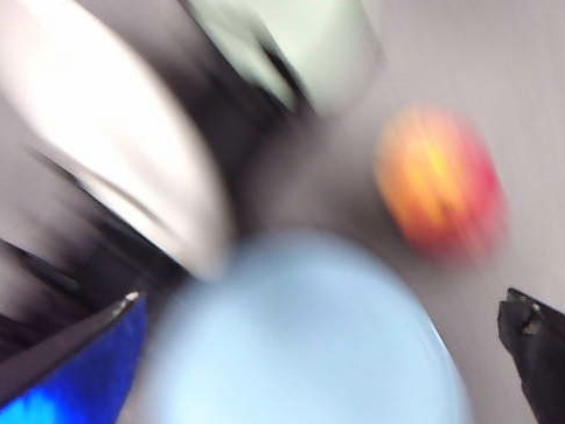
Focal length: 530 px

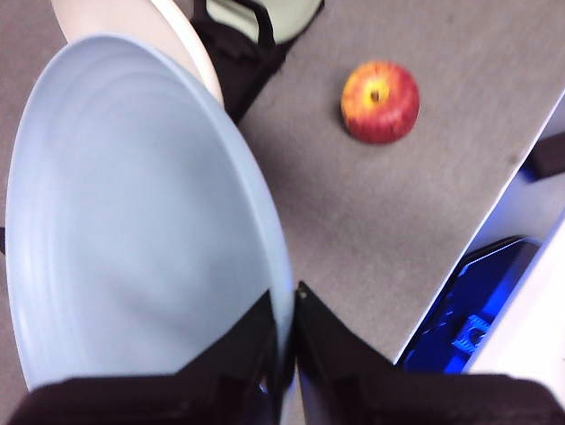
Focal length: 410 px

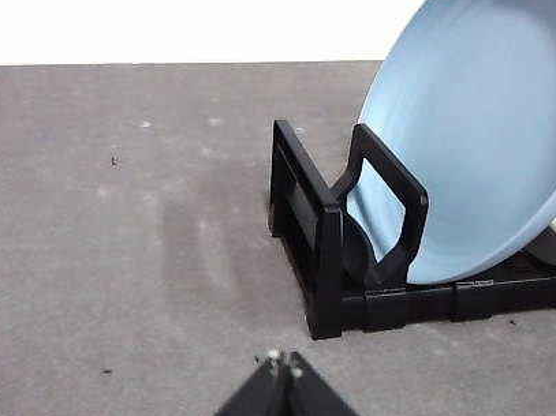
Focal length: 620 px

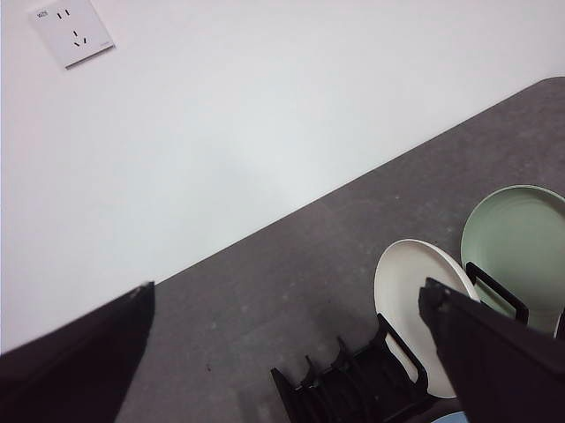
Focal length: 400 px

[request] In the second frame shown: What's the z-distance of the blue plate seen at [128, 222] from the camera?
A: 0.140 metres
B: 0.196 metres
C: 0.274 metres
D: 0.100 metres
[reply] B
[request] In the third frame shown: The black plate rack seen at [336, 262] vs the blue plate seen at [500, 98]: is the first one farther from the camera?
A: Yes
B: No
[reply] B
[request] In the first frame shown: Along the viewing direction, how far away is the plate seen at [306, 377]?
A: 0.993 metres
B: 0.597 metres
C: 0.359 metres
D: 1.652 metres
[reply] C
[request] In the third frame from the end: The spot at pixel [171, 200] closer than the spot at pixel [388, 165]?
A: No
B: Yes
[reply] B
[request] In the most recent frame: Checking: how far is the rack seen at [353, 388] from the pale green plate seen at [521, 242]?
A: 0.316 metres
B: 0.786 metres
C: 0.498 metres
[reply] A
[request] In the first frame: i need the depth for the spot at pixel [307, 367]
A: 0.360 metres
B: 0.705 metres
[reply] A
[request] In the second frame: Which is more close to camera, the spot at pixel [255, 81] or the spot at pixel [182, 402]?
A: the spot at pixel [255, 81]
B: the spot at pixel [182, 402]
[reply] B
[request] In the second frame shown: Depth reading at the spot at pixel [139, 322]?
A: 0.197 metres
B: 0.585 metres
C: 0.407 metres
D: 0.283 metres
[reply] A
